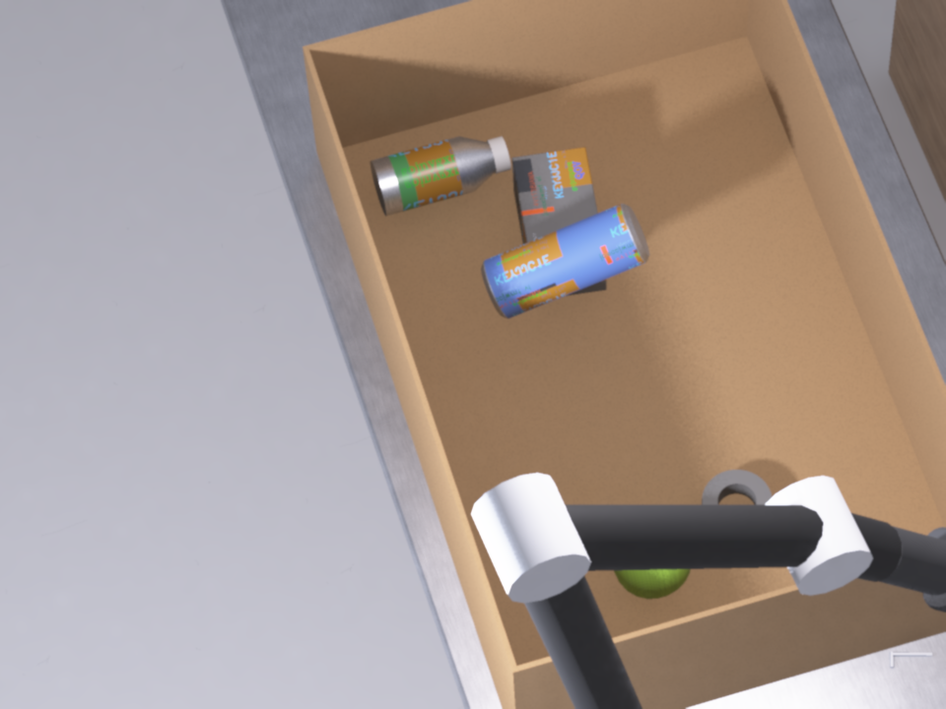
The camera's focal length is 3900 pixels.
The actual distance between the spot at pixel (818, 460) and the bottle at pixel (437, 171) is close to 0.41 meters.
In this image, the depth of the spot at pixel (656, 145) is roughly 3.41 meters.
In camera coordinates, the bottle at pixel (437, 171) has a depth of 3.35 meters.
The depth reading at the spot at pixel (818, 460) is 3.25 meters.
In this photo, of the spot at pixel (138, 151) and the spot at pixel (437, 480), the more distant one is the spot at pixel (138, 151).
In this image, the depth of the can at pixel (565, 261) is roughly 3.23 meters.
